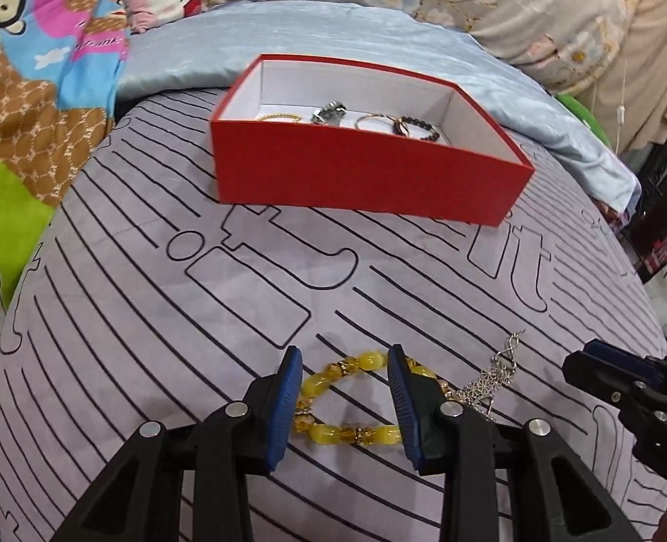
Input: Looking at this photo, is the grey striped bedsheet @ (149,324) or the red open box @ (363,173) farther from where the picture was taken?
Output: The red open box.
Input: Is the point at (446,173) more than 17 inches from where the picture was taken? Write 1 for yes and 0 for no.
Output: 0
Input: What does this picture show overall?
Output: A black gripper with blue-padded fingers reaches toward a yellow beaded bracelet on a striped bedsheet, with a red box holding other jewellery behind it.
Input: dist the grey striped bedsheet @ (149,324) to the light blue blanket @ (295,32)?
Output: About 22.7 inches.
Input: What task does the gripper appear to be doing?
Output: Probably putting jewellery into a box
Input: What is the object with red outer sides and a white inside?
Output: An open box
Input: closest to cam between the spot @ (510,351) and the light blue blanket @ (295,32)?
Output: The spot @ (510,351).
